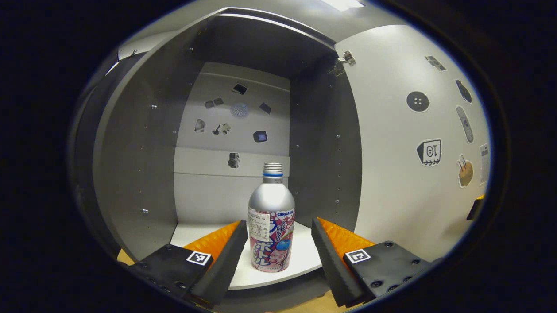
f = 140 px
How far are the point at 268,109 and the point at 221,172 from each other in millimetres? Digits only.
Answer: 284
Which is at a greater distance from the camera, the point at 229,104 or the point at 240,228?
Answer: point at 229,104
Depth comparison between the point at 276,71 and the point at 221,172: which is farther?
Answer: point at 276,71
